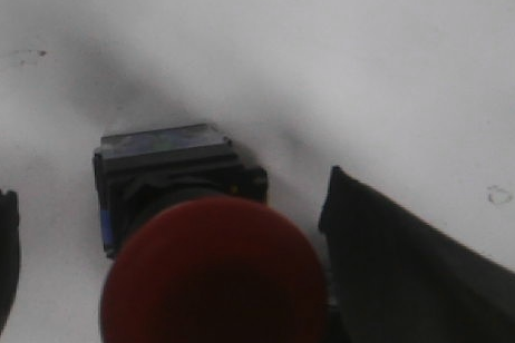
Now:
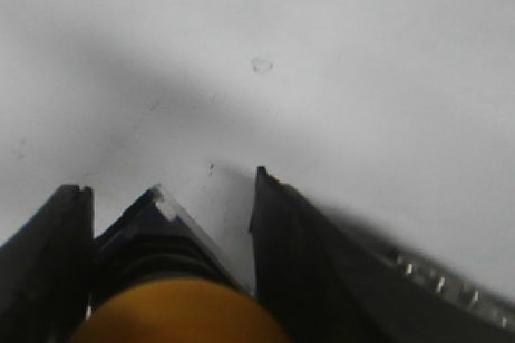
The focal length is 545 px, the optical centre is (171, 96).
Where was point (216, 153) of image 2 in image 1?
hidden
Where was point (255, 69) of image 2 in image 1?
[491, 199]
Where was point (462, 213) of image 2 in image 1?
out of view
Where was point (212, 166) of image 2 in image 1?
hidden
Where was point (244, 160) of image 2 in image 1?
hidden
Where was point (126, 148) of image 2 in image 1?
hidden
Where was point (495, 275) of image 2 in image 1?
out of view
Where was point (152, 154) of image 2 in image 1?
hidden
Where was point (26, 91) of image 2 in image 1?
hidden
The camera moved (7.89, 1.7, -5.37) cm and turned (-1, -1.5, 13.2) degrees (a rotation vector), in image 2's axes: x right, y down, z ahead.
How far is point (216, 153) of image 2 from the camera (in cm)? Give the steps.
Match in image 1: hidden, so can't triangulate
Depth ≈ 23.7 cm
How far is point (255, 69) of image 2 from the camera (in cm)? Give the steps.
Match in image 1: (491, 199)
Lens distortion: small
Without the rotation = (491, 199) rotated by (1, 1.5, -13.2) degrees = (524, 112)
Disparity in x = 524 - 255 = 269 px
Pixels from centre = 524 - 171 = 353 px
Depth = (focal length × move right - pixels from centre × move ahead) / disparity = (545 × 7.89 - 353 × (-5.37)) / 269 = (4300.05 - (-1895.61)) / 269 = 6195.66 / 269 = 23.0 cm
